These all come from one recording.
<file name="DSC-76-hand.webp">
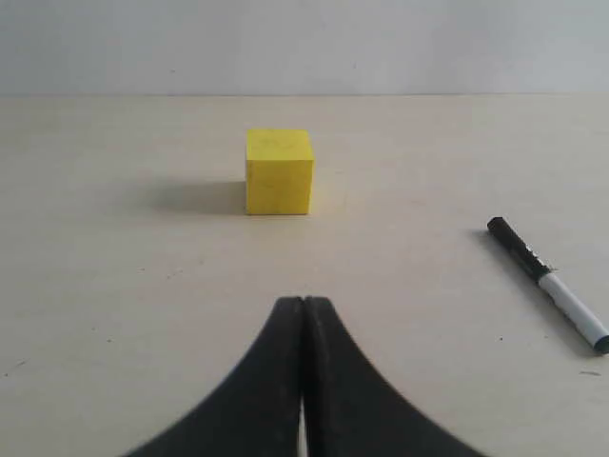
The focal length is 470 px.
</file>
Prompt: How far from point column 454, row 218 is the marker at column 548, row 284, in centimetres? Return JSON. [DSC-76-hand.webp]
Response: {"estimate_cm": 10.9}

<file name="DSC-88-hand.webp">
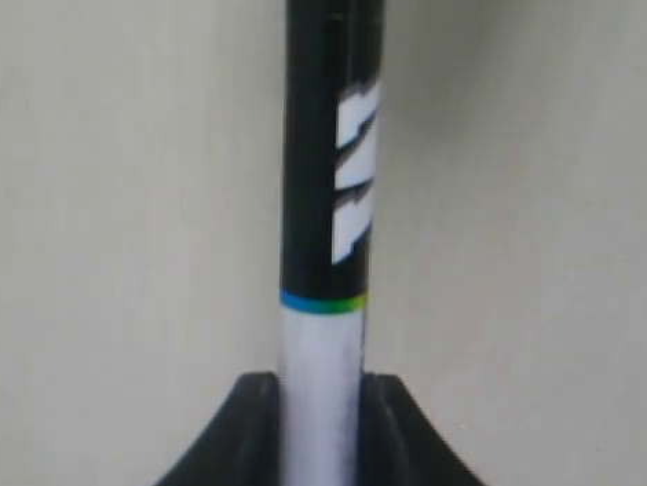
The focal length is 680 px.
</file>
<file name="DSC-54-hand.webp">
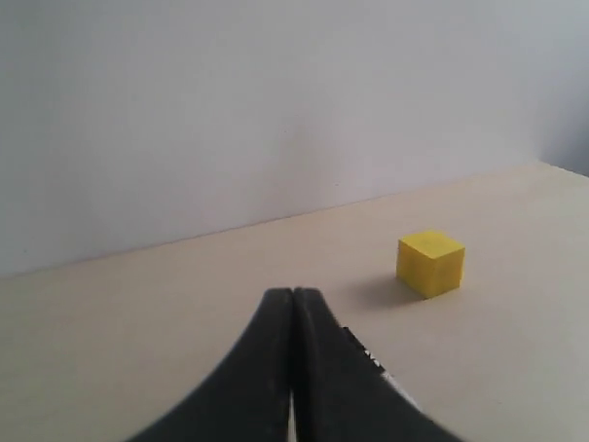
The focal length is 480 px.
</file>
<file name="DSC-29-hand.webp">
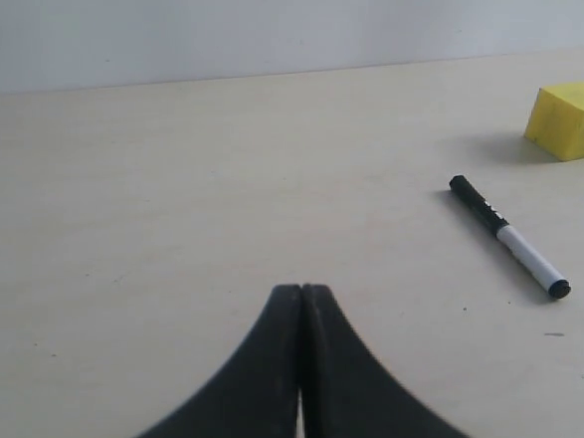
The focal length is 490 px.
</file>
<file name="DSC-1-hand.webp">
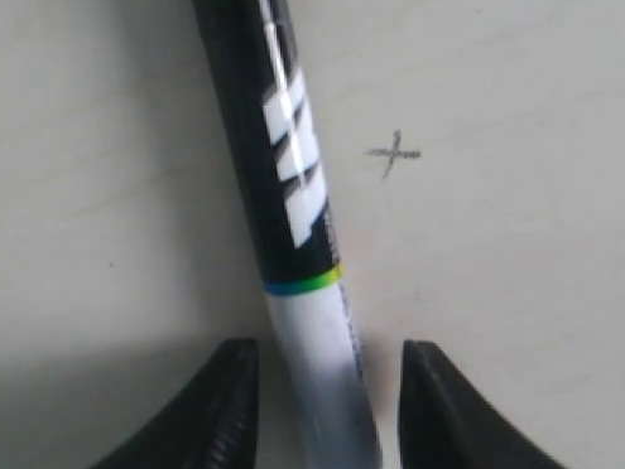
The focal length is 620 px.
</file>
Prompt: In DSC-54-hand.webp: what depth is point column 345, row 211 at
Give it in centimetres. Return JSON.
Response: {"estimate_cm": 86.0}

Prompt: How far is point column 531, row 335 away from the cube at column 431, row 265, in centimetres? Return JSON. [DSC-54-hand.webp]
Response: {"estimate_cm": 13.1}

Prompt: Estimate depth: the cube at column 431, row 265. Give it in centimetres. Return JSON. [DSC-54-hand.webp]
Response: {"estimate_cm": 60.6}

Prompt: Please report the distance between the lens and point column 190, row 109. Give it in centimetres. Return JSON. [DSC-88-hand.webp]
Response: {"estimate_cm": 17.8}

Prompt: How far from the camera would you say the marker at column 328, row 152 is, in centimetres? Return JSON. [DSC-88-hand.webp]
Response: {"estimate_cm": 9.5}

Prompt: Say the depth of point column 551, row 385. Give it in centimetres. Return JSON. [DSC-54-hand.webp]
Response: {"estimate_cm": 49.1}

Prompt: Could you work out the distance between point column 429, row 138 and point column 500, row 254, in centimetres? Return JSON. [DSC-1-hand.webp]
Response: {"estimate_cm": 2.8}

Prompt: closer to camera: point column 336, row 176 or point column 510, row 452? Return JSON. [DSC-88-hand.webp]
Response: {"estimate": "point column 336, row 176"}

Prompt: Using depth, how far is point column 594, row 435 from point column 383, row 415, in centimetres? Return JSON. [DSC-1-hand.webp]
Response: {"estimate_cm": 4.8}

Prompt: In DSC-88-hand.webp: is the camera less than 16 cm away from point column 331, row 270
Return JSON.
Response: {"estimate": true}

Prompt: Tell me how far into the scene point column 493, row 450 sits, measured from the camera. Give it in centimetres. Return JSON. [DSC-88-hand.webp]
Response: {"estimate_cm": 18.4}

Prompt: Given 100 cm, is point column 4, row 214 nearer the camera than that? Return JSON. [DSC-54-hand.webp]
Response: {"estimate": true}

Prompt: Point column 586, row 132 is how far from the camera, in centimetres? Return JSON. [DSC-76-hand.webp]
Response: {"estimate_cm": 65.8}

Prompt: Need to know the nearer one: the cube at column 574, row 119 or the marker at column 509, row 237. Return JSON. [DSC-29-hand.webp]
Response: {"estimate": "marker"}

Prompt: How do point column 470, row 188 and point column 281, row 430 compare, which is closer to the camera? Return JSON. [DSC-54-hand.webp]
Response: {"estimate": "point column 281, row 430"}

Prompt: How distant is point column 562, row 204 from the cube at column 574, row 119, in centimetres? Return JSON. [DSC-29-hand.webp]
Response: {"estimate_cm": 10.5}

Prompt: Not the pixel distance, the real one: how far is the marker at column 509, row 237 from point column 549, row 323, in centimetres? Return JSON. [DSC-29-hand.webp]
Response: {"estimate_cm": 7.8}

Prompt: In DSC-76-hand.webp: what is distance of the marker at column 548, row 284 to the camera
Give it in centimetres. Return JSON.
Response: {"estimate_cm": 38.0}

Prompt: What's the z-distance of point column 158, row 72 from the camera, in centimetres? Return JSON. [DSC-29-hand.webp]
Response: {"estimate_cm": 64.0}

